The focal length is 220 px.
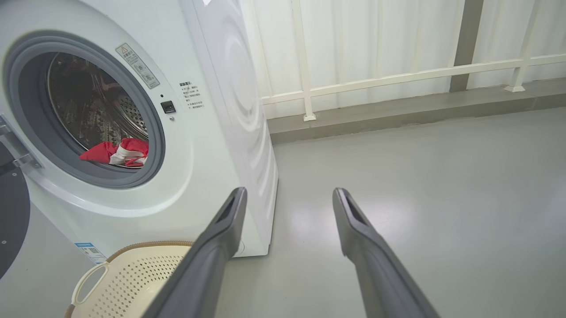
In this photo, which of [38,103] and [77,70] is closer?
[38,103]

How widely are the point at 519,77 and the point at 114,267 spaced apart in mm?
1878

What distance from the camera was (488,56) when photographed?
42.00 inches

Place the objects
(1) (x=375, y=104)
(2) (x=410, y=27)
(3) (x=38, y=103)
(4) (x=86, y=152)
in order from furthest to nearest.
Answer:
1. (1) (x=375, y=104)
2. (2) (x=410, y=27)
3. (4) (x=86, y=152)
4. (3) (x=38, y=103)

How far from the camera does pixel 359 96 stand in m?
1.295

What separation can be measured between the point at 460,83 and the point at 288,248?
135.2 cm

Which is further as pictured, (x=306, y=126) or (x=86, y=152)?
(x=306, y=126)

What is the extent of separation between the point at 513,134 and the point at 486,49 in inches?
21.13

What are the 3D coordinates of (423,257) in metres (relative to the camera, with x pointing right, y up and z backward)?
(0.357, -0.253, -0.535)

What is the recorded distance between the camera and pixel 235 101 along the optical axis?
50.6 cm

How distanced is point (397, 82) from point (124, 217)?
1.316 metres

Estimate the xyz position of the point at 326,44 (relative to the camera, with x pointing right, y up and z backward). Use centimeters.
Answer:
(23.7, 59.1, -113.9)

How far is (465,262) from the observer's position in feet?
1.645

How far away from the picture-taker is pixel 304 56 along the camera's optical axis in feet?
3.537

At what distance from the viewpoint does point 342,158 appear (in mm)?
978

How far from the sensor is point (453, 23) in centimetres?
105.7

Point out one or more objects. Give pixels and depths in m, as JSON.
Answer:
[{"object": "white railing", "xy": [376, 80], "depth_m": 1.150}]

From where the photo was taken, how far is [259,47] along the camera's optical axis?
3.711ft
